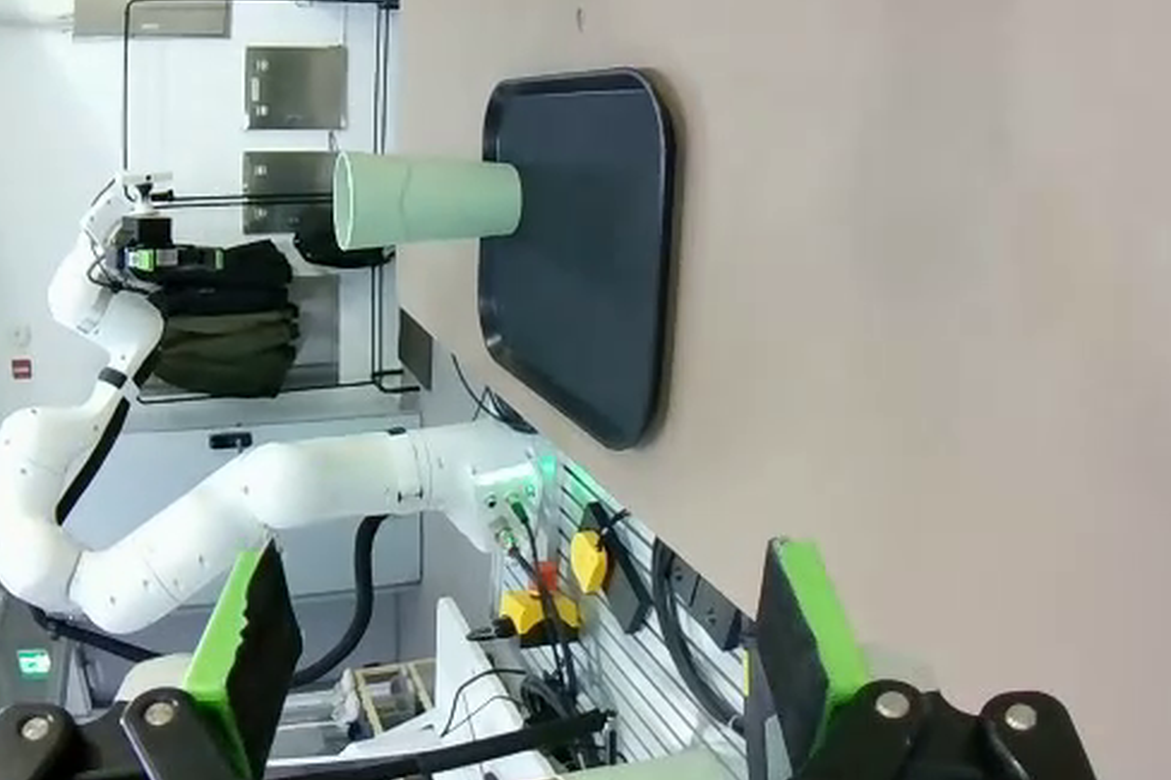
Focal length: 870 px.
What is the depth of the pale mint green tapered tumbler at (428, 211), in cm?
75.3
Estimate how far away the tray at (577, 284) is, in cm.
67.0
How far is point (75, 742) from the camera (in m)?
0.093
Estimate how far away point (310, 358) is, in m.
4.612
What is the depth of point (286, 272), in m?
4.237
